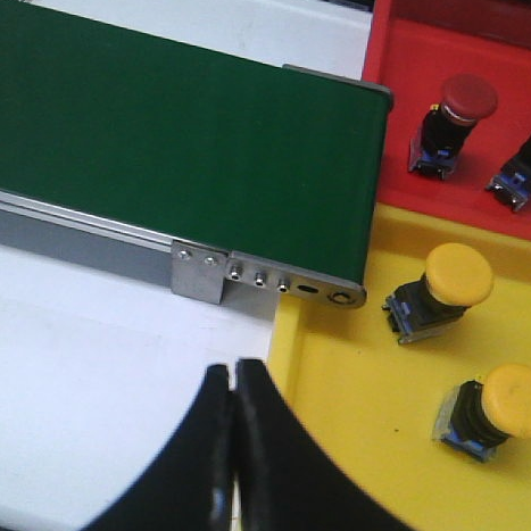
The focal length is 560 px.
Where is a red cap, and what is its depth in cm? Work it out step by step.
Position in the image: (469, 96)
Edges: (444, 97), (497, 97)
Apparent size = 497 - 444 = 53 px
Real size ≈ 3.5 cm
Distance from the camera = focal length × real size / apparent size = 560 × 3.5 / 53 = 37.0 cm
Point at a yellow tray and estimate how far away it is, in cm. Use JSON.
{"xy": [367, 393], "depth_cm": 34.6}
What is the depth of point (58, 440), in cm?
31.9
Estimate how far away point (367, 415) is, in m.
0.339
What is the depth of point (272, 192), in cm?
33.2
